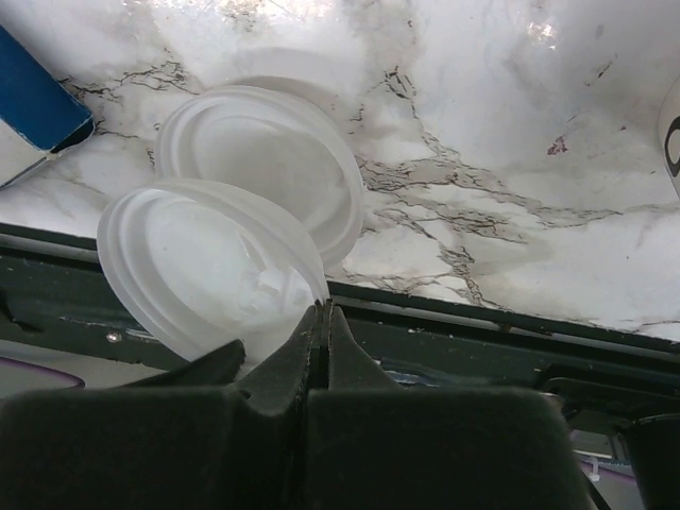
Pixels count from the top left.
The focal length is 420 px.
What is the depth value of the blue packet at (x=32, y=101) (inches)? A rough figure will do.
It's about 6 in away.
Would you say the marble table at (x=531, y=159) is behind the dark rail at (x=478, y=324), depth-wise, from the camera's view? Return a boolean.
false
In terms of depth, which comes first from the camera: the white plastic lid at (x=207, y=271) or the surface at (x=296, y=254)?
the surface at (x=296, y=254)
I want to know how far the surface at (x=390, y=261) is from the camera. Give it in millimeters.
229 mm or so.
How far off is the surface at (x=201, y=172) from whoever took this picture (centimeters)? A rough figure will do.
18 cm or so.
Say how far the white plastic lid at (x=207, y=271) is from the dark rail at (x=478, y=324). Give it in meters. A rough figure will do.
roughly 0.17 m
